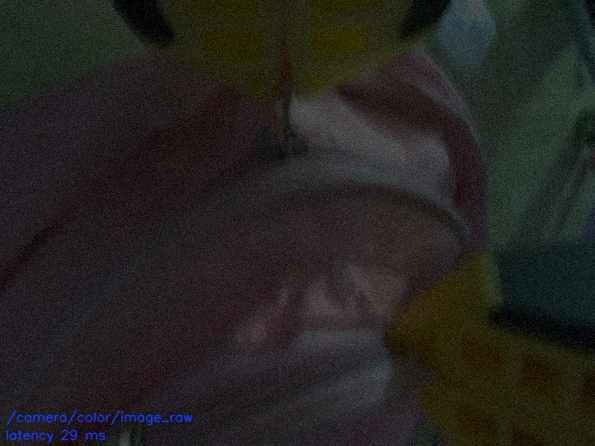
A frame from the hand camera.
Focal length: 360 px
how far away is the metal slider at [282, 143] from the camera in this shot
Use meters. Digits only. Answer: 0.11
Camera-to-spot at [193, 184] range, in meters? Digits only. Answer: 0.11
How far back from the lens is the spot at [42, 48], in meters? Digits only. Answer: 0.15
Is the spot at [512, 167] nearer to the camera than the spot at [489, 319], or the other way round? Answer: spot at [489, 319]
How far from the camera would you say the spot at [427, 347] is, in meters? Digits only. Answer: 0.10
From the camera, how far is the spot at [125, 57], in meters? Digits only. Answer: 0.16
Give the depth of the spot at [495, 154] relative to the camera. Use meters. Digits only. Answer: 0.35
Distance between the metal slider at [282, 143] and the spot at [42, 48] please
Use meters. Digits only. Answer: 0.12
